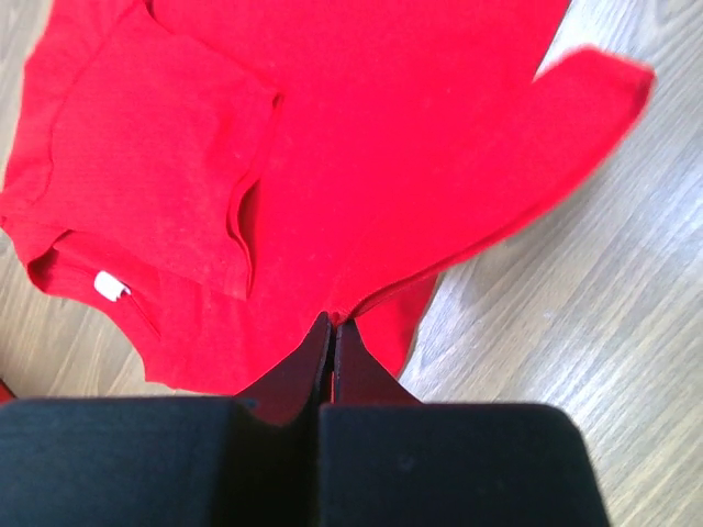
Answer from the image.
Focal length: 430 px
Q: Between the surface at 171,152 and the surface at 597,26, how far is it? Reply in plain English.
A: Estimated: 27.6 cm.
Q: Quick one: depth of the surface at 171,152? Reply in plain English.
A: I'd estimate 31.1 cm.
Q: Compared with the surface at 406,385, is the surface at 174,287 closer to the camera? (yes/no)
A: No
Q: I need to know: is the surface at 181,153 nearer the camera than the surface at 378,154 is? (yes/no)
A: No
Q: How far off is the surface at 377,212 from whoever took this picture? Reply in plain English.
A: Estimated at 26.5 cm.
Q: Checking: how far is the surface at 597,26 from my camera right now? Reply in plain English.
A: Close to 21.5 cm.
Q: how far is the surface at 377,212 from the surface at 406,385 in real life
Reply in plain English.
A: The distance is about 11.0 cm.
